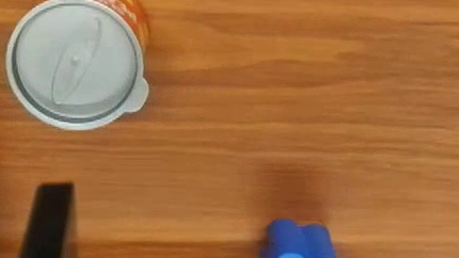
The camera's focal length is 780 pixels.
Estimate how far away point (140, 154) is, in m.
0.448
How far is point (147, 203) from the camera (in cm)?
45.9
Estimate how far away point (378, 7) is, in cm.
40.8
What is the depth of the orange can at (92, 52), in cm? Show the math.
Physical size ≈ 6.6 cm
Opposite edges: (5, 56), (143, 51)
Apparent size = √((143 - 5)² + (56 - 51)²) = 138 px
Depth = focal length · physical size / apparent size = 780 · 6.6 / 138 = 37.3 cm
